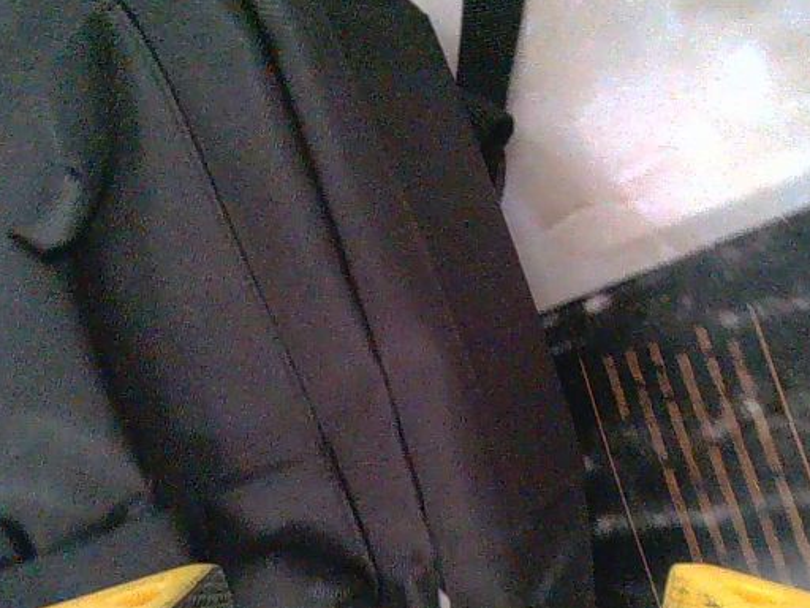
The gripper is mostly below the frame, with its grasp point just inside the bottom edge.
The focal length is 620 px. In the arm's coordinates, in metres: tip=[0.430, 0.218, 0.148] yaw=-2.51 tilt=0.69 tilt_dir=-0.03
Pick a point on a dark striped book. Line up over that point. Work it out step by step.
Dark striped book: at (728, 417)
Spot straight below the gripper: (653, 458)
Offset right in the picture ≈ 0.021 m
Offset up in the picture ≈ 0.014 m
Picture right, in the arm's axes = (cos(yaw), sin(yaw)) = (cos(-2.51), sin(-2.51)) = (-0.807, -0.590)
Picture up, in the arm's axes = (-sin(yaw), cos(yaw)) = (0.590, -0.807)
Move = offset right × picture right + offset up × picture up = 0.021 × (-0.807, -0.590) + 0.014 × (0.590, -0.807) = (-0.009, -0.024) m
Goal = tip + move = (0.430, 0.218) + (-0.009, -0.024) = (0.421, 0.194) m
Length of the move = √((-0.009)² + (-0.024)²) = 0.026 m
Lined up before moving (within 0.02 m)? 0.026 ≥ 0.02, so no
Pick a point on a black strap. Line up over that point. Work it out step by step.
Black strap: at (491, 37)
Spot straight below the gripper: (653, 458)
Offset right in the picture ≈ -0.061 m
Offset up in the picture ≈ 0.146 m
Picture right, in the arm's axes = (cos(yaw), sin(yaw)) = (cos(-2.51), sin(-2.51)) = (-0.807, -0.590)
Picture up, in the arm's axes = (-sin(yaw), cos(yaw)) = (0.590, -0.807)
Move = offset right × picture right + offset up × picture up = -0.061 × (-0.807, -0.590) + 0.146 × (0.590, -0.807) = (0.135, -0.082) m
Goal = tip + move = (0.430, 0.218) + (0.135, -0.082) = (0.565, 0.136) m
Length of the move = √(0.135² + (-0.082)²) = 0.158 m
Lined up before moving (within 0.02 m)? 0.158 ≥ 0.02, so no
